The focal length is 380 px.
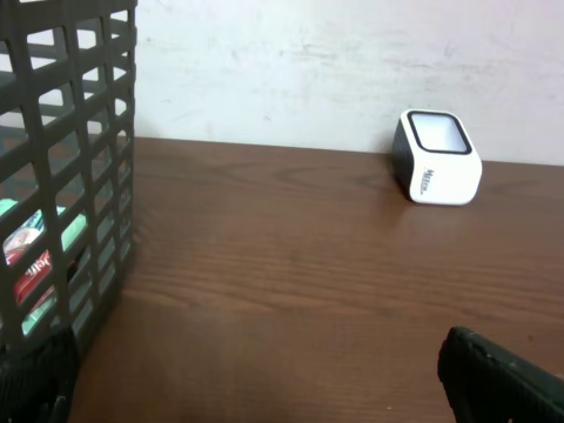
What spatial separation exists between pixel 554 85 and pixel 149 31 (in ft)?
1.948

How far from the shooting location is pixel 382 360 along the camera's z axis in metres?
0.294

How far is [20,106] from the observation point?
0.135 metres

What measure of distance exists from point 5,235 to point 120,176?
0.388 ft

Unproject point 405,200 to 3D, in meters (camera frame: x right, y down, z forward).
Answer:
(0.160, -0.015, 0.507)

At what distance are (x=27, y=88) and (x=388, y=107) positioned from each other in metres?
0.536

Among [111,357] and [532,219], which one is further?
[532,219]

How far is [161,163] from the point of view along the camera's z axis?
52.6cm

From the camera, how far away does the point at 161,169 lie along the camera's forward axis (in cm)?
51.2

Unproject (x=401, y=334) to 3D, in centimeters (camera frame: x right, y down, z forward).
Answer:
(9.6, 10.0, 31.7)

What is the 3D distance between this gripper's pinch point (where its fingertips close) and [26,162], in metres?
0.119

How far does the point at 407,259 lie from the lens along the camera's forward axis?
1.323 feet

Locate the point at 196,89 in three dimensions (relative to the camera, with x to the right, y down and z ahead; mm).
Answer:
(-129, -183, 566)

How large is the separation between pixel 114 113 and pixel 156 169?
30.2 cm

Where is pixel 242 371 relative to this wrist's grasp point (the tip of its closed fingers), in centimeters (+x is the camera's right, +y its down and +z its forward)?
(-2.1, 8.1, 17.6)

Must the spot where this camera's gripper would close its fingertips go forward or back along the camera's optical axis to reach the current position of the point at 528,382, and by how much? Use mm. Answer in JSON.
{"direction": "back", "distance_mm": 25}

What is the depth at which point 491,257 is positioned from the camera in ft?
1.383

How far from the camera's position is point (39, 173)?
0.509 ft

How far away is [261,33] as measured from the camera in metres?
0.529

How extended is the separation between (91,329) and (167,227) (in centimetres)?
15.6

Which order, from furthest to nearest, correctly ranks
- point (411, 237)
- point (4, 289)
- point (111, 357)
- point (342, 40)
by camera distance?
point (342, 40) → point (411, 237) → point (111, 357) → point (4, 289)

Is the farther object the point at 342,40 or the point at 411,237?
the point at 342,40

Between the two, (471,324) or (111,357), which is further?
(471,324)

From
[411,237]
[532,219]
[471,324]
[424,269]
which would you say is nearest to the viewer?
[471,324]

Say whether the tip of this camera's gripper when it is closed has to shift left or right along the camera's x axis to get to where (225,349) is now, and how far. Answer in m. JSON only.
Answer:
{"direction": "left", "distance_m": 0.036}

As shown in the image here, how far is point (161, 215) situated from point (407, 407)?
0.300 m

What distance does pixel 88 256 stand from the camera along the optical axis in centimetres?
22.3
